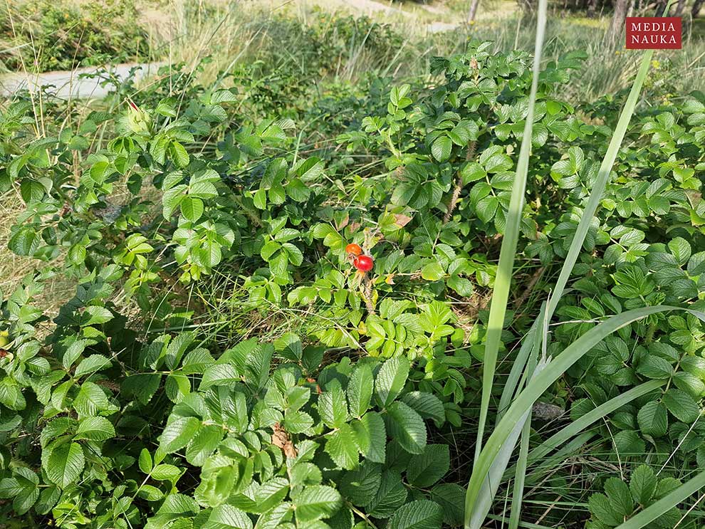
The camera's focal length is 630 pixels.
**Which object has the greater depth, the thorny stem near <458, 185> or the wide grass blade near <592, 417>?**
the thorny stem

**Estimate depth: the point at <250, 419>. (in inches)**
22.5 in

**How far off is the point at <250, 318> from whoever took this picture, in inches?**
39.1 in

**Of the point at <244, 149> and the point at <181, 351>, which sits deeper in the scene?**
the point at <244, 149>

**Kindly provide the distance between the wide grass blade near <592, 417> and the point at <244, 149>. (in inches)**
20.8 in

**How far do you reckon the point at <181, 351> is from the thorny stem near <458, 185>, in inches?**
18.9 in

